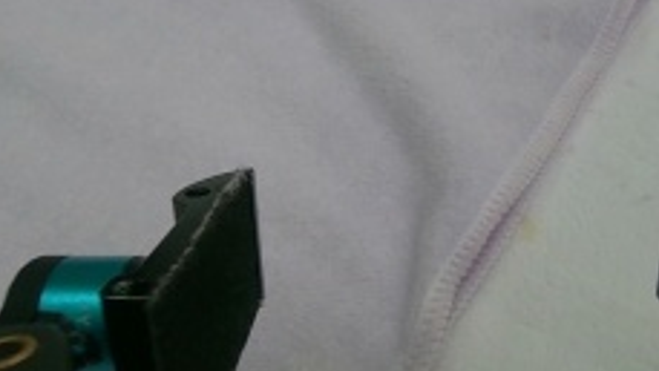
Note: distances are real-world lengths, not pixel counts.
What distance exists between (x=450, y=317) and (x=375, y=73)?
0.097 meters

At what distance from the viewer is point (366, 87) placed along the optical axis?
212 millimetres

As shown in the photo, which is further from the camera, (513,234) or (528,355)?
(513,234)

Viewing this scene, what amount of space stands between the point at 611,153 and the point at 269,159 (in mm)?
105

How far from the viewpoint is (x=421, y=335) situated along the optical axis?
151mm

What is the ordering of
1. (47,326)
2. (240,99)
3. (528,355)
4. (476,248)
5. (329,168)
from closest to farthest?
(47,326) < (528,355) < (476,248) < (329,168) < (240,99)

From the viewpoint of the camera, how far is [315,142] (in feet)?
0.646

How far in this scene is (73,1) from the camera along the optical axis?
0.260m

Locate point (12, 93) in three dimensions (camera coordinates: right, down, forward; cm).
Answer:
(-10.7, -3.1, 22.4)

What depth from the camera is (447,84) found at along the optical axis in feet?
0.690

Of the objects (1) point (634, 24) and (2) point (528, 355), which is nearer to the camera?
(2) point (528, 355)

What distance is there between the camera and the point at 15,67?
0.234 metres

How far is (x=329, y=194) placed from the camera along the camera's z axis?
18.3 centimetres

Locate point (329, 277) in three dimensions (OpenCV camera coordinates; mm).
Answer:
(0, 24, 164)

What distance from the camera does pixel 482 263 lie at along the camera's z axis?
16.2cm

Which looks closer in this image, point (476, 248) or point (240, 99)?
point (476, 248)

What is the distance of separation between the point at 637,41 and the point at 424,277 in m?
0.130

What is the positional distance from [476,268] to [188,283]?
0.098m

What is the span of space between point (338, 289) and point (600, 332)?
6.6cm

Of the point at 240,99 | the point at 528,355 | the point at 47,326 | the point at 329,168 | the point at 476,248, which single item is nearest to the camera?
the point at 47,326

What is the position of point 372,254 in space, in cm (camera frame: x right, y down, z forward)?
(1.2, 1.8, 16.7)

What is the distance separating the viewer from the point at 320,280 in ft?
0.537
